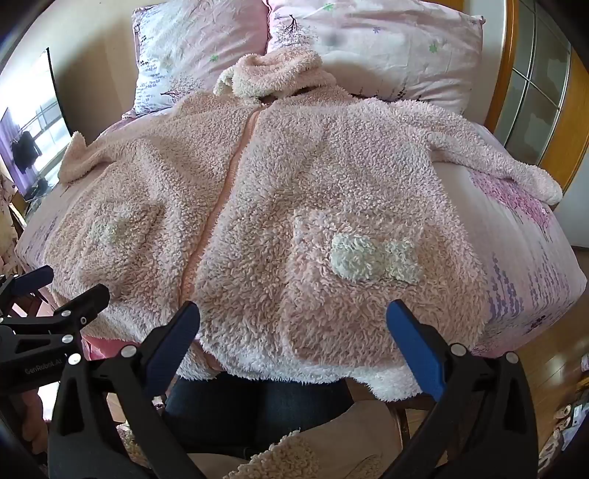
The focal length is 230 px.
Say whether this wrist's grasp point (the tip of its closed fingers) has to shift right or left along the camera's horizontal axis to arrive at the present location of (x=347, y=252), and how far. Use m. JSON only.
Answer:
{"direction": "right", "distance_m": 0.034}

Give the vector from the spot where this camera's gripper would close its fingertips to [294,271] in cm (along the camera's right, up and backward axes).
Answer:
(-0.1, 1.7, -2.4)

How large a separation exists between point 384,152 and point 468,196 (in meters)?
0.14

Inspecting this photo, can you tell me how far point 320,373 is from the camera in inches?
5.77

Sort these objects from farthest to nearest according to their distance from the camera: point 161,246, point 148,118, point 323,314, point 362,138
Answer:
point 148,118 > point 362,138 > point 161,246 > point 323,314

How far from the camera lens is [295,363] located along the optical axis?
13.6cm

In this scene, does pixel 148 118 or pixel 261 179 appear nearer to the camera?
pixel 261 179

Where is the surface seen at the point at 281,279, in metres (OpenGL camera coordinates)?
(-0.009, -0.025, -0.157)

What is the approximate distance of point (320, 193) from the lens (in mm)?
210

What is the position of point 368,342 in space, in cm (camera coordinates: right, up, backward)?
(4.7, -6.3, -12.9)

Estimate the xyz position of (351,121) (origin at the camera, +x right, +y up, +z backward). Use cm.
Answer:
(8.5, 18.1, -29.5)

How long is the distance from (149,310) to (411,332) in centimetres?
18.2

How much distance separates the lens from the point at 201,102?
37.3cm

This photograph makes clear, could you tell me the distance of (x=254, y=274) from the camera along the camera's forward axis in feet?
0.52

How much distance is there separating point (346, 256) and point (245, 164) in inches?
6.58

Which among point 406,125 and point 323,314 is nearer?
point 323,314

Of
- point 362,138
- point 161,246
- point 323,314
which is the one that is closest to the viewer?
point 323,314

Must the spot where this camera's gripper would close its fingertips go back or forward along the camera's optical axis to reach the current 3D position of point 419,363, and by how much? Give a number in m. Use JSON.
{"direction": "back", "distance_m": 0.059}

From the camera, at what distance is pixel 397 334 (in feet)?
0.31

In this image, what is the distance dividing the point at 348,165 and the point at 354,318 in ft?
0.57

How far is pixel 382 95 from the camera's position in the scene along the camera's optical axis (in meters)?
0.42

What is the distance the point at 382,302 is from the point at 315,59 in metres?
0.41

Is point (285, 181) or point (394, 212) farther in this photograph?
point (285, 181)

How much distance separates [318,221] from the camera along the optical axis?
174mm

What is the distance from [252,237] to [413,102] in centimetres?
39.0

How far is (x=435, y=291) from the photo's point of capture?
137 millimetres

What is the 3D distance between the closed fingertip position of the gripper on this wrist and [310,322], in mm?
17
